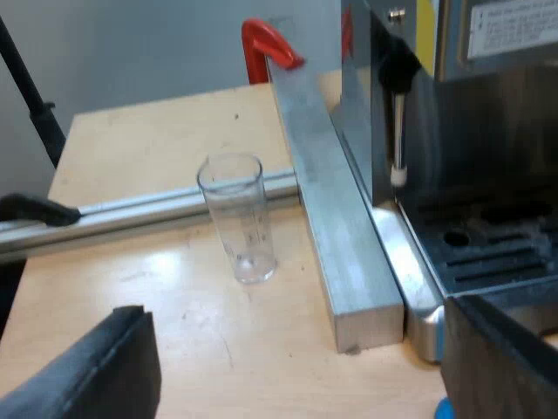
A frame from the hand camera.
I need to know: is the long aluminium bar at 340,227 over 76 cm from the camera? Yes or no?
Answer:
no
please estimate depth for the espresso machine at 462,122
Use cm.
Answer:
~41.1 cm
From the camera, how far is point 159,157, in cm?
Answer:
~64.5 cm
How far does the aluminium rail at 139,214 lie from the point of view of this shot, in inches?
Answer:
~20.6 in
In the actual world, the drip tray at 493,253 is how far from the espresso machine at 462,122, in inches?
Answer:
~4.1 in
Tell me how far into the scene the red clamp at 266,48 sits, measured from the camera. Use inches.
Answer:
~27.2 in
